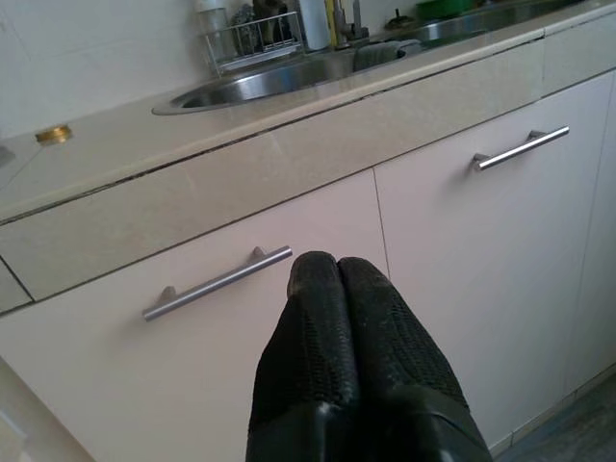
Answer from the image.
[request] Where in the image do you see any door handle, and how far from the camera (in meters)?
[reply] 217,284, 0.36 metres
